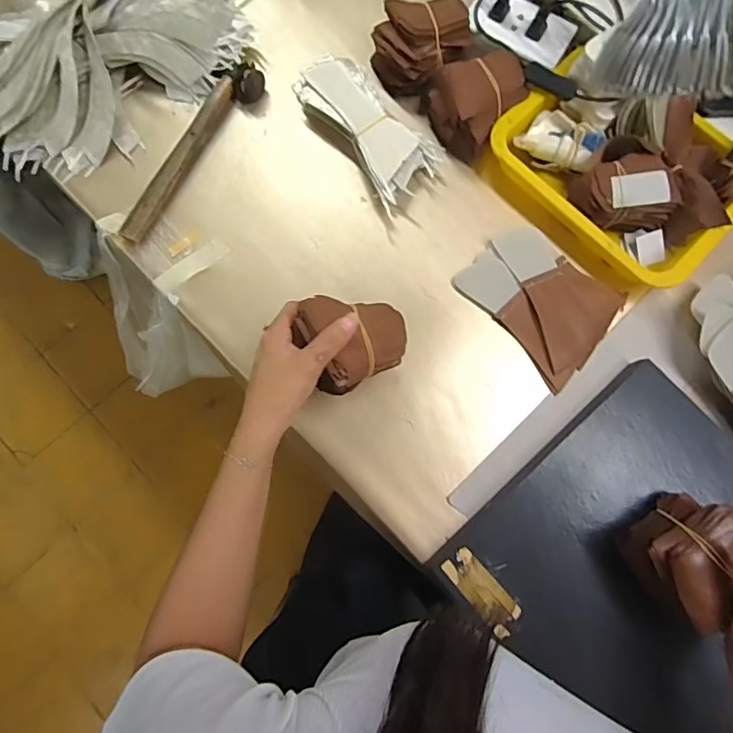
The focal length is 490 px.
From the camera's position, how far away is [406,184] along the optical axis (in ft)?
1.76

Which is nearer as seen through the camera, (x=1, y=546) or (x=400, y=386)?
(x=400, y=386)

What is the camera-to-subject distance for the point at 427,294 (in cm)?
53.9

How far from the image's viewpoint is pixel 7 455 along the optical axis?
3.957 feet

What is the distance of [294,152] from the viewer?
1.884 ft

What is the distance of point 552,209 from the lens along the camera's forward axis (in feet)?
1.75

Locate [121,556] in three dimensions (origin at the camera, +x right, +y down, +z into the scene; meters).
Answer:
(-0.579, 0.449, 1.168)

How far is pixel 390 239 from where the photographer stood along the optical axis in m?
0.55

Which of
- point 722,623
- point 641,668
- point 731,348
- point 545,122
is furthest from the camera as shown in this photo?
point 545,122

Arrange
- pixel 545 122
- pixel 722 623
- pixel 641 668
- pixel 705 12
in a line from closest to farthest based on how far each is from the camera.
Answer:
pixel 705 12
pixel 722 623
pixel 641 668
pixel 545 122

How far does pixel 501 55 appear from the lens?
0.53 m

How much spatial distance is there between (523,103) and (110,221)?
0.47 metres

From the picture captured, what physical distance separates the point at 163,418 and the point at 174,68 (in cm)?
88.6

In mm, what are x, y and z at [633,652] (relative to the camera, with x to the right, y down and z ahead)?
(236, 253, 436)

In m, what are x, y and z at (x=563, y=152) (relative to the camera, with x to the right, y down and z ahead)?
(0.214, -0.232, 0.536)

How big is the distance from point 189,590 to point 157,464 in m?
0.94

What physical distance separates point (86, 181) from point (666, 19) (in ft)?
1.87

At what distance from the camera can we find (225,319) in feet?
1.75

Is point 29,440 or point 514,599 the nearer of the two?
point 514,599

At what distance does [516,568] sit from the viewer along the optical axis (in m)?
0.46

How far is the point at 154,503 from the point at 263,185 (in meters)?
0.94

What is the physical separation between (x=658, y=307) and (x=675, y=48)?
350 mm

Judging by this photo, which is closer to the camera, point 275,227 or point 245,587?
point 245,587
